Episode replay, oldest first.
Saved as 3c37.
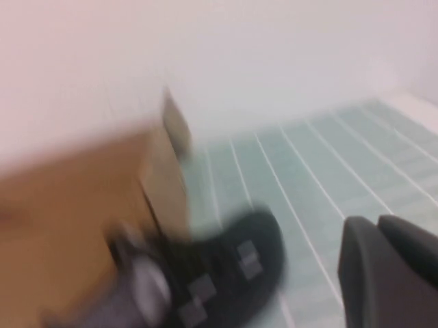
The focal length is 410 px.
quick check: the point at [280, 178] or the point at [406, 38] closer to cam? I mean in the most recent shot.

The point at [280, 178] is in front.

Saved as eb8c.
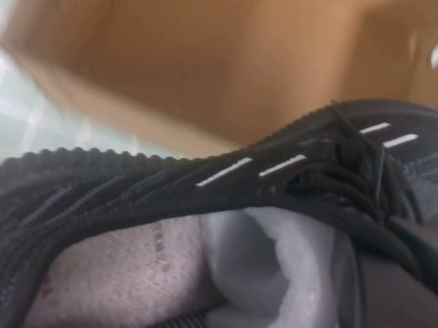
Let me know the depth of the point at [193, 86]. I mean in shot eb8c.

40.9 cm from the camera.

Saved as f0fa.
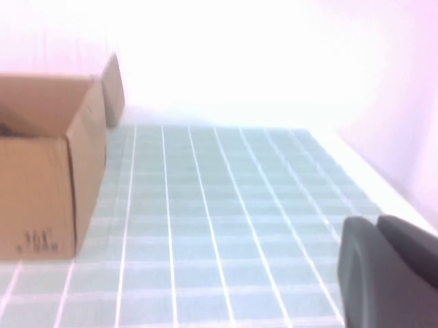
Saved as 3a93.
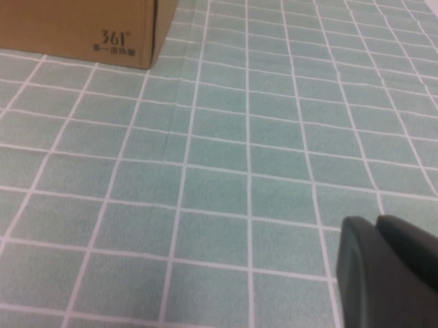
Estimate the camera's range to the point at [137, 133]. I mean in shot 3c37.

That's 56.5 cm.

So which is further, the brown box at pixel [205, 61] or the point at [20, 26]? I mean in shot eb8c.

The brown box at pixel [205, 61] is the farther one.

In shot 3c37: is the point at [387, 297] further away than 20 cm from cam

No.

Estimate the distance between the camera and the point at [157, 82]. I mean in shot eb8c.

40.7 cm, roughly.

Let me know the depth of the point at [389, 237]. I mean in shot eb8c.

It's roughly 10.0 cm from the lens.

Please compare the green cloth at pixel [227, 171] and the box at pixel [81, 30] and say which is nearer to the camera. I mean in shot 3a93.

The nearer one is the green cloth.

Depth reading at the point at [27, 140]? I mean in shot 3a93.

Its depth is about 30.3 cm.

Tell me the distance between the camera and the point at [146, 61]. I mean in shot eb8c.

The camera is 41.0 cm from the point at [146, 61].

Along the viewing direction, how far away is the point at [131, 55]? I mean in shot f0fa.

Estimated at 65.8 cm.

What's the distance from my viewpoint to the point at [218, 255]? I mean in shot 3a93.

25.2 cm or so.

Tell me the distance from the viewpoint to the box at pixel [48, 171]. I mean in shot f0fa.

Roughly 35.9 cm.

